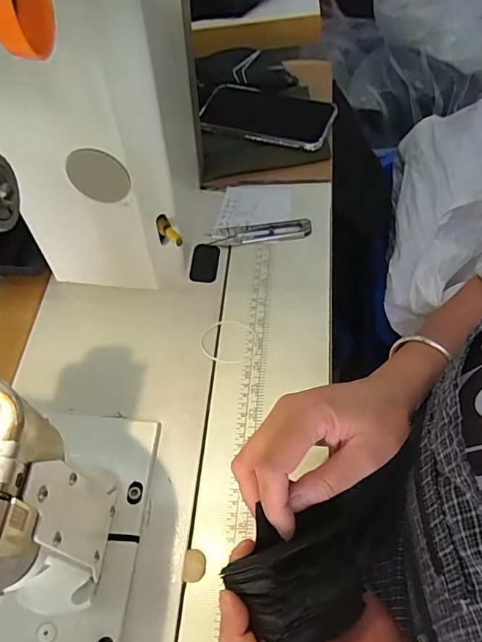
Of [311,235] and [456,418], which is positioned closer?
[456,418]

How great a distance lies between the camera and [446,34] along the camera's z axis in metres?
0.87

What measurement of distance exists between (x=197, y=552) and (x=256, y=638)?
0.12 metres

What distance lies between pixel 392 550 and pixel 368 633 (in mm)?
161

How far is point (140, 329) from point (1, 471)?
260 mm

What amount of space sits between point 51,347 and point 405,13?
826mm

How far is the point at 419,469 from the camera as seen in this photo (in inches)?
10.03

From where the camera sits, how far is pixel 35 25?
13.2cm

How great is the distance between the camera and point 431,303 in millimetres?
469

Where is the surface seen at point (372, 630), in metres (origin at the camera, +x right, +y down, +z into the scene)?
(0.077, 0.183, 0.243)

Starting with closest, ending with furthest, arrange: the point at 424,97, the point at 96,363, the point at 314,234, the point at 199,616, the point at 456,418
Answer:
the point at 456,418 < the point at 199,616 < the point at 96,363 < the point at 314,234 < the point at 424,97

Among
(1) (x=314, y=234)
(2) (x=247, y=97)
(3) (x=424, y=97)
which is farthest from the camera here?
(3) (x=424, y=97)

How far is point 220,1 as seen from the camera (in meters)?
0.79

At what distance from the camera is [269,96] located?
0.64 metres

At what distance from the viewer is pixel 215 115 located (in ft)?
2.07

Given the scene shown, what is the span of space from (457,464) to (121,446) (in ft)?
0.92

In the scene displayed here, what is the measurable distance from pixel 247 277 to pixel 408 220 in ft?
0.82

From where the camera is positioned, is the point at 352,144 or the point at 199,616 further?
the point at 352,144

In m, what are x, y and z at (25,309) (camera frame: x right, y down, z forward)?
(-0.215, -0.007, 0.496)

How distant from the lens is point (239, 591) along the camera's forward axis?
25.2 cm

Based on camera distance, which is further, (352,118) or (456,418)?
(352,118)

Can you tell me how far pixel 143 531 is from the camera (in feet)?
1.17

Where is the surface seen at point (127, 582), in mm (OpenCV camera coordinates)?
(-87, 198, 333)
